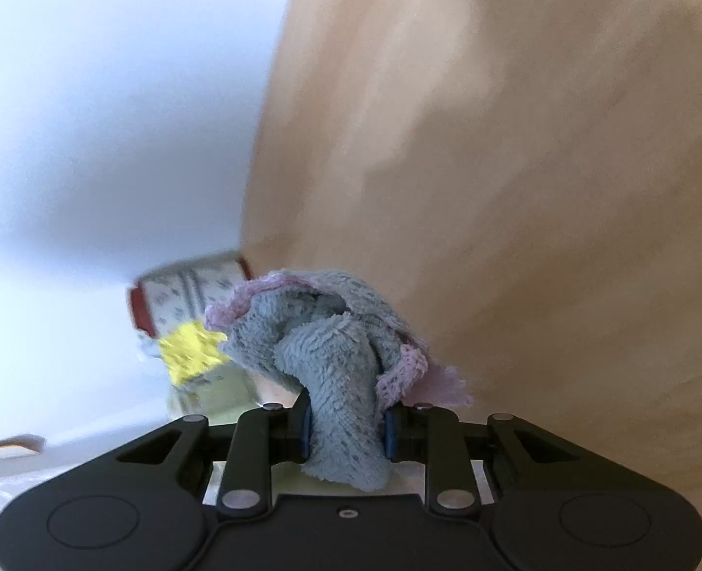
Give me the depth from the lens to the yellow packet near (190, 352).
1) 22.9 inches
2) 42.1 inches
1
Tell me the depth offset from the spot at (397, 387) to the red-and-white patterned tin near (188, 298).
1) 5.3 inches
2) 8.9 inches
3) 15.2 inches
3
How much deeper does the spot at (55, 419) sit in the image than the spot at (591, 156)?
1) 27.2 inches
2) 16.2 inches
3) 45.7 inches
1
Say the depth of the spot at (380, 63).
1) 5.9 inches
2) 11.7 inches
1
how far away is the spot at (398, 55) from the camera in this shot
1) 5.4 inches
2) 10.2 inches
1
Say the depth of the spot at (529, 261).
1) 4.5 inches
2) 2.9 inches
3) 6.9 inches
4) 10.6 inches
1
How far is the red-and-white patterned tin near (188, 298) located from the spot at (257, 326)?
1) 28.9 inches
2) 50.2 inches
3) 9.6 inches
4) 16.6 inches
4
